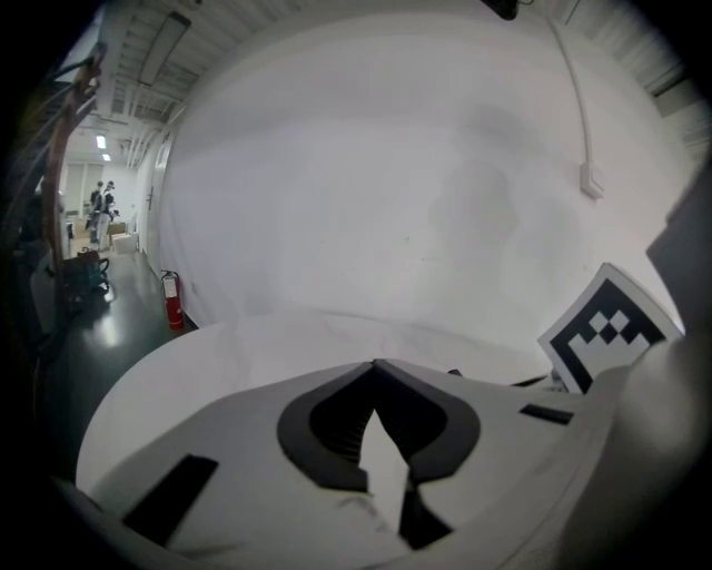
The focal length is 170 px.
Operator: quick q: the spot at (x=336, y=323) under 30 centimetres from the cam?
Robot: no
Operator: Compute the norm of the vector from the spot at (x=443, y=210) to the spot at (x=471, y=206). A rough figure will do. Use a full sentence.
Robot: The Euclidean distance from the spot at (x=443, y=210) to the spot at (x=471, y=206) measures 7 centimetres.
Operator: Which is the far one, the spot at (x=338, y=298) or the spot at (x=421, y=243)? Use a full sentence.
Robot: Given the spot at (x=338, y=298) and the spot at (x=421, y=243), the farther one from the lens is the spot at (x=338, y=298).
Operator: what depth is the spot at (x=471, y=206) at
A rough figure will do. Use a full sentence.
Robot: In camera coordinates, the spot at (x=471, y=206) has a depth of 35 centimetres.
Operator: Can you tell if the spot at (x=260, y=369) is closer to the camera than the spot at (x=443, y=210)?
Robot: yes
